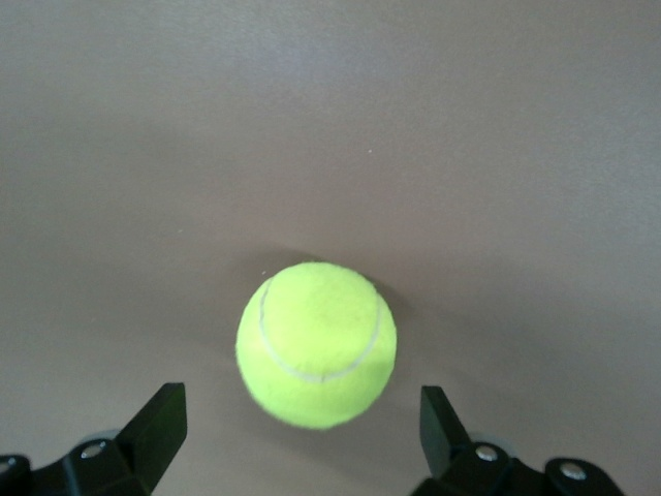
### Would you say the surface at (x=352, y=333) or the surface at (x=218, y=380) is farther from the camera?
surface at (x=218, y=380)

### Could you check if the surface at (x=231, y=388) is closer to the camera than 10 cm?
no

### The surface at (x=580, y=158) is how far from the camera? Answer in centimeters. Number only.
17

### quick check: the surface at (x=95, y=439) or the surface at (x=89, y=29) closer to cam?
surface at (x=95, y=439)

